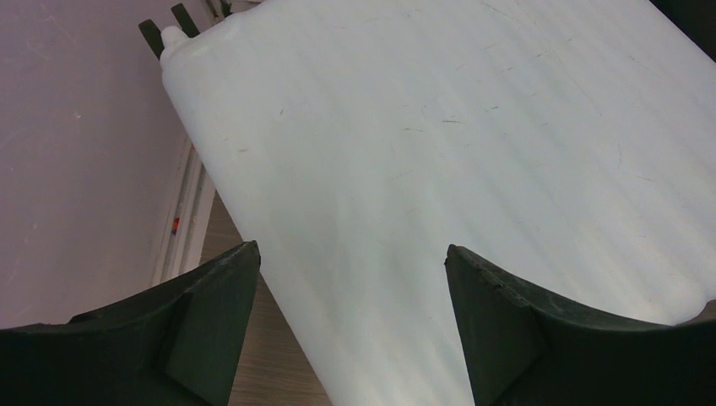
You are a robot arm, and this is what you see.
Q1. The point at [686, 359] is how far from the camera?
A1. I'd estimate 4.4 cm.

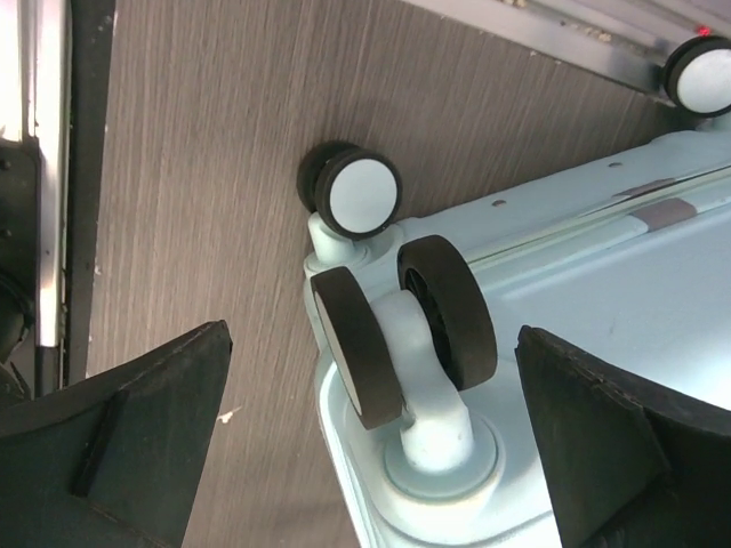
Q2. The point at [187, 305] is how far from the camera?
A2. I'd estimate 34.5 cm.

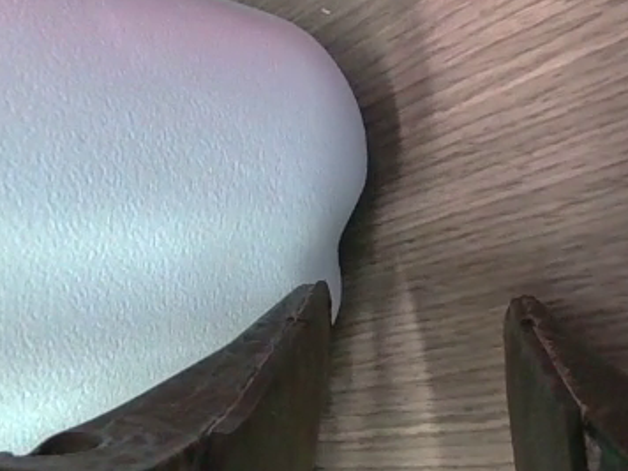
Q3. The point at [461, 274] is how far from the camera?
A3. I'd estimate 16.1 cm.

